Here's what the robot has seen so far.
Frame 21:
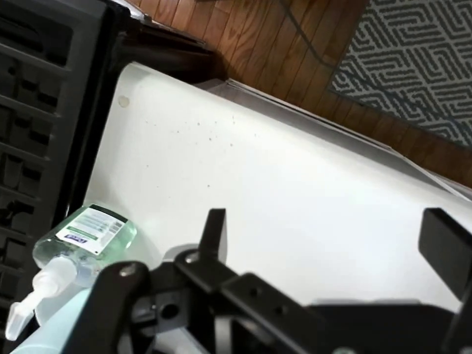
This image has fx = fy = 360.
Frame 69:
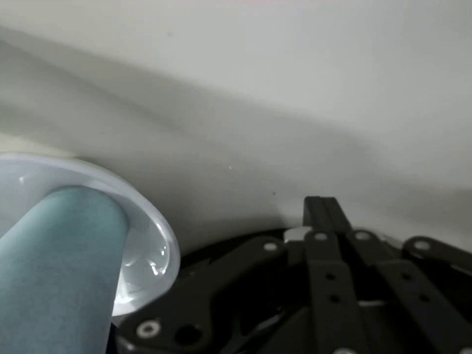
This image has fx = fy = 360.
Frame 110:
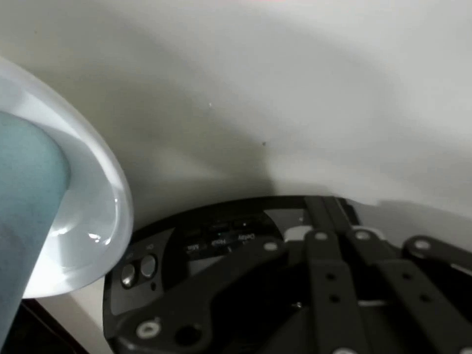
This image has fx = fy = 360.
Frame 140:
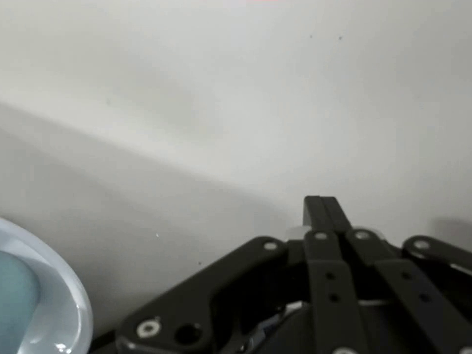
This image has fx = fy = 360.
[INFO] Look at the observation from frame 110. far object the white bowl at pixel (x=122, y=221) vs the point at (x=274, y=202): The point at (x=274, y=202)
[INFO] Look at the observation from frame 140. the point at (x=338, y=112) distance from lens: 19.7 cm
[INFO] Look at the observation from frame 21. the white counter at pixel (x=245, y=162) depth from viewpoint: 42.5 cm
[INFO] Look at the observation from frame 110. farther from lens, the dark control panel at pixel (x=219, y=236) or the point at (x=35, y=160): The dark control panel at pixel (x=219, y=236)
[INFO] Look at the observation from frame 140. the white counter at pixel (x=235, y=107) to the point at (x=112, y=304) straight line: 15.1 cm
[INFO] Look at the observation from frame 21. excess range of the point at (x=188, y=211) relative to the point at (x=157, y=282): 33.8 cm
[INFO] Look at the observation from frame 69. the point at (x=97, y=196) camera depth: 22.1 cm
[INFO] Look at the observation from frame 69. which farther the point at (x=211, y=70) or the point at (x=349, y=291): The point at (x=211, y=70)
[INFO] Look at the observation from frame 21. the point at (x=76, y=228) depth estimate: 38.8 cm
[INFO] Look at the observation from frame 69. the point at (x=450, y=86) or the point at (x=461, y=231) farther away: The point at (x=461, y=231)
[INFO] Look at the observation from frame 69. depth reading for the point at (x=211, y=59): 17.5 cm
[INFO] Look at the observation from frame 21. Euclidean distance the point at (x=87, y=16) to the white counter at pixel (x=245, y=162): 21.9 cm
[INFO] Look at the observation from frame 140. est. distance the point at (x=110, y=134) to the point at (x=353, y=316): 15.7 cm
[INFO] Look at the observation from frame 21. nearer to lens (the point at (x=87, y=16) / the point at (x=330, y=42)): The point at (x=87, y=16)
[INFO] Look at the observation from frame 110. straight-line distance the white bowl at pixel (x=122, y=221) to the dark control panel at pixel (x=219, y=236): 5.1 cm
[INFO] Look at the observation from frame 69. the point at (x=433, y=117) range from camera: 18.9 cm
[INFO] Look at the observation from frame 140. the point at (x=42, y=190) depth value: 20.5 cm
